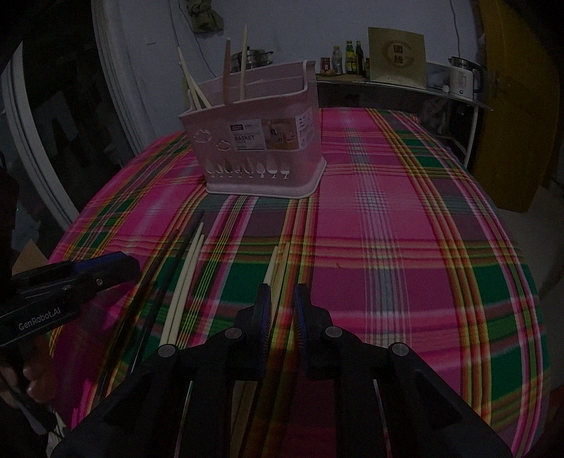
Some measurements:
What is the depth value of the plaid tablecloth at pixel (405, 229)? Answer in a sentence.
The distance from the camera to the plaid tablecloth at pixel (405, 229) is 17.2 centimeters.
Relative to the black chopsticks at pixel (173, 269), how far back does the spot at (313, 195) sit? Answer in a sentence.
Taking the black chopsticks at pixel (173, 269) as the reference, the spot at (313, 195) is farther away by 3.9 centimeters.
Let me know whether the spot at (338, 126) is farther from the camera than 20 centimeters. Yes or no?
yes
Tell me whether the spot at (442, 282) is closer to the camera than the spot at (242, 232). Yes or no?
yes
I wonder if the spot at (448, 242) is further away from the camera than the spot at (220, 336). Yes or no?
yes
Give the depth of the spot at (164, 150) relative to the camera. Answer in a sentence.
The camera's distance to the spot at (164, 150) comes out to 47.8 centimeters.
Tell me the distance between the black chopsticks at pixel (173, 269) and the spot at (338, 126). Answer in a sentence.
The 3D distance between the black chopsticks at pixel (173, 269) and the spot at (338, 126) comes to 37.8 centimeters.
